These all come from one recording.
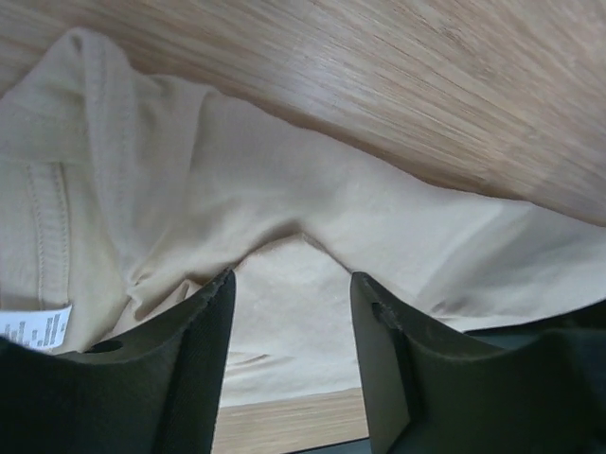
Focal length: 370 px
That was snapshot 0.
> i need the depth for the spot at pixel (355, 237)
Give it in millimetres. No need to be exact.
184
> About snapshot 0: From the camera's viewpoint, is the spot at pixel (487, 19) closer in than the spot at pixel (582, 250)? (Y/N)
Y.
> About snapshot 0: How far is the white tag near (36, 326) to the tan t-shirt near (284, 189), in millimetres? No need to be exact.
126
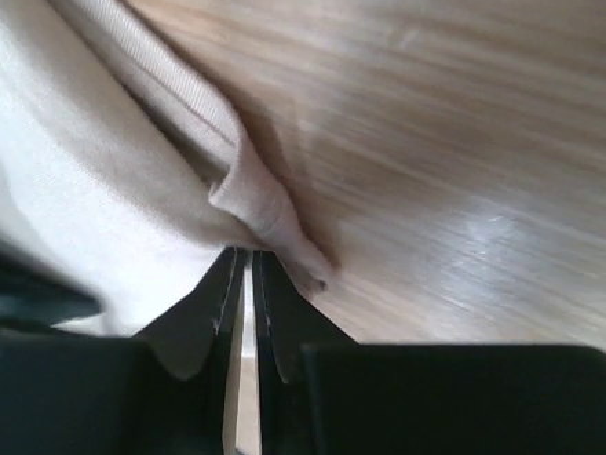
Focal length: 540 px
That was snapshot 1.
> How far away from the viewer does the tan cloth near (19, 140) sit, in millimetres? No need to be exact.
172
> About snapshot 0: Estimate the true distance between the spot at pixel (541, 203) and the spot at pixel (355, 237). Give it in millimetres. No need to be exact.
150
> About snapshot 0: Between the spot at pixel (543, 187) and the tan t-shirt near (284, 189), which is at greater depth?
spot at pixel (543, 187)
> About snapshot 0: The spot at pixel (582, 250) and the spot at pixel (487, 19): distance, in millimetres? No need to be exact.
240
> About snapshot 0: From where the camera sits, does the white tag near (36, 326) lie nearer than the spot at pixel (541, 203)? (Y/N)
Y.
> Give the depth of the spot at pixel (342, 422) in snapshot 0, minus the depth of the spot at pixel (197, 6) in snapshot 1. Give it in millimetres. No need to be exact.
312
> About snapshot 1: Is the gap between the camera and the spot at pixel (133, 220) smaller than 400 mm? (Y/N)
Y.
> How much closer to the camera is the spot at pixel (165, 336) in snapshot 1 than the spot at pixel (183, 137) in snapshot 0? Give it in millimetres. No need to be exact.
33
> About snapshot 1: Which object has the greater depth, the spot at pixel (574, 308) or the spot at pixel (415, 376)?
spot at pixel (574, 308)
